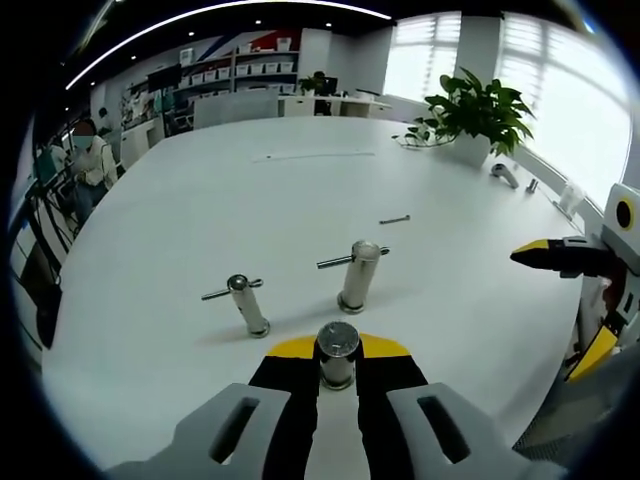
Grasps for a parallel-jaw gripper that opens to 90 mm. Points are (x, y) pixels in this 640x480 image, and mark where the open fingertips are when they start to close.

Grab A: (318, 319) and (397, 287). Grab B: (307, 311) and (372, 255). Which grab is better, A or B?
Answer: B

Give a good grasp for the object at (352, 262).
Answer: [[349, 248], [356, 314]]

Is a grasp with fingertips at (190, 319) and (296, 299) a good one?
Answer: Yes

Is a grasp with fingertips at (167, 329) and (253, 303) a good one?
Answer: No

